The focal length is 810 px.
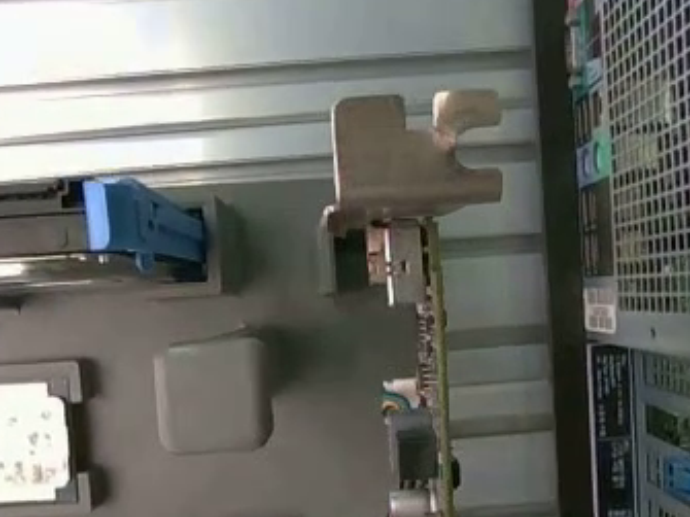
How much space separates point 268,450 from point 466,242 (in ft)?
0.411

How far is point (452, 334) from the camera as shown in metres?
0.356

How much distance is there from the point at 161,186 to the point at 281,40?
0.266 ft

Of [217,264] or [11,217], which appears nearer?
[11,217]

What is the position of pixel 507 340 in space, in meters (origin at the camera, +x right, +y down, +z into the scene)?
(0.072, 0.037, 0.355)

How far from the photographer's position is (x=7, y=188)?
0.204 metres

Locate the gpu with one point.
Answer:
(435, 369)

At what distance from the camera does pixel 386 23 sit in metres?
0.360

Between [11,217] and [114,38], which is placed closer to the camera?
[11,217]

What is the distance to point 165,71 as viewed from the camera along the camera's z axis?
361 millimetres

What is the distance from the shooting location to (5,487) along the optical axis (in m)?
0.333

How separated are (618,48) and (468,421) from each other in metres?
0.164

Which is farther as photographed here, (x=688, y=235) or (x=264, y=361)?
(x=688, y=235)

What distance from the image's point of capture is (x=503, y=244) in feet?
1.170

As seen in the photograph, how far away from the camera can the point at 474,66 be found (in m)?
0.359

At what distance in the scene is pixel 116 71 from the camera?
36.2 centimetres

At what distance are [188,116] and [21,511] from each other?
0.183 m

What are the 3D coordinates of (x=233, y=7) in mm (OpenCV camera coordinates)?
(-47, -106, 362)
